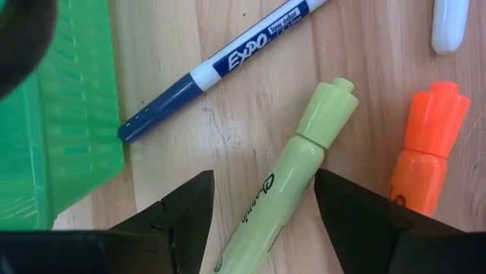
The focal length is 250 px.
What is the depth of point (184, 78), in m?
0.114
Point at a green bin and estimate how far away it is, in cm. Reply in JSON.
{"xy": [61, 148], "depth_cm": 8.1}
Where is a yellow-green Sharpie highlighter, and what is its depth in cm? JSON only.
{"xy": [332, 103], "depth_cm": 9.6}
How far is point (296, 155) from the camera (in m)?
0.098
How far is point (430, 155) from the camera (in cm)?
9.4
